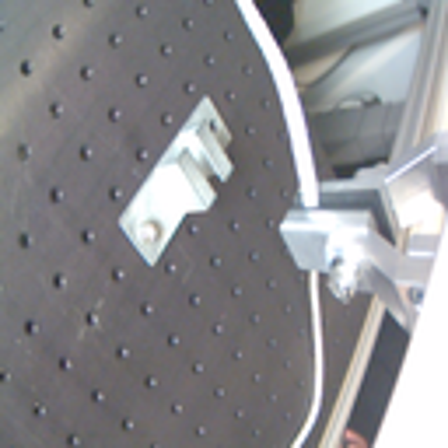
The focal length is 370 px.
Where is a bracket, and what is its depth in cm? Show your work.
Pixel: (180, 180)
Endpoints: (155, 165), (212, 205)
Span in the image = sqrt((212 - 155)**2 + (205 - 165)**2) = 70 px
Real span ~ 4.0 cm
Distance = focal length * real span / span in the image = 370 * 4.0 / 70 = 21.1 cm
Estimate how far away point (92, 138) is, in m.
0.201
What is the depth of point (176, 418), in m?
0.233
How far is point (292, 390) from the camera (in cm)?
30.4
